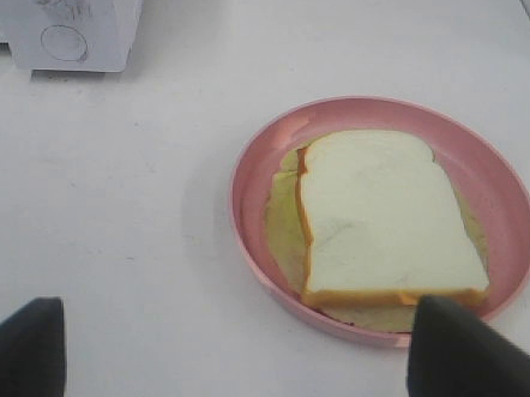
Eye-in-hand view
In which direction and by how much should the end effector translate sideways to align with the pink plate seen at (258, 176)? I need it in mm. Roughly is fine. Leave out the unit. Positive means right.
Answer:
+21
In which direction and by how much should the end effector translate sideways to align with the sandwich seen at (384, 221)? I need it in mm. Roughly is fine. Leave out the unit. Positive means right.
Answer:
+96
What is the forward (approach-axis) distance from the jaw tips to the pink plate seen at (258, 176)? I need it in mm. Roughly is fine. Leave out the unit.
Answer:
325
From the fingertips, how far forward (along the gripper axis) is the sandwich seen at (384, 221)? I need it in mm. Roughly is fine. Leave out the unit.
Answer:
243
